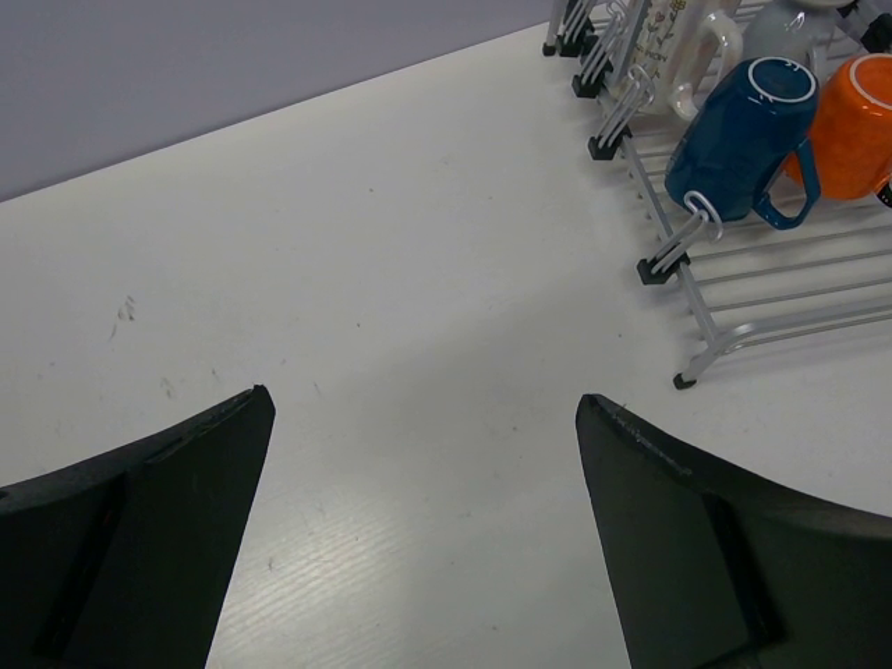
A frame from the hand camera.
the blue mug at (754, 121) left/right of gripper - Right.
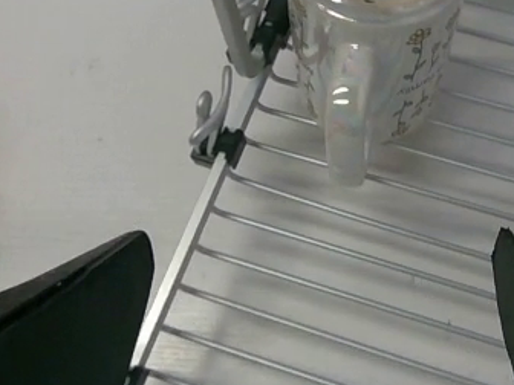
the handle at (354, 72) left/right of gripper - Right.
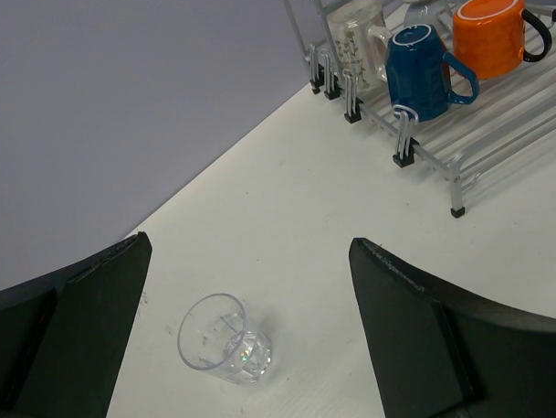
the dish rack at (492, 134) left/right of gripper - Right.
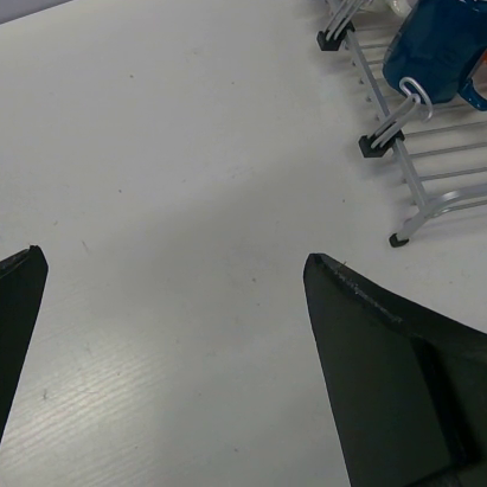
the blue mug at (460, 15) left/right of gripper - Right.
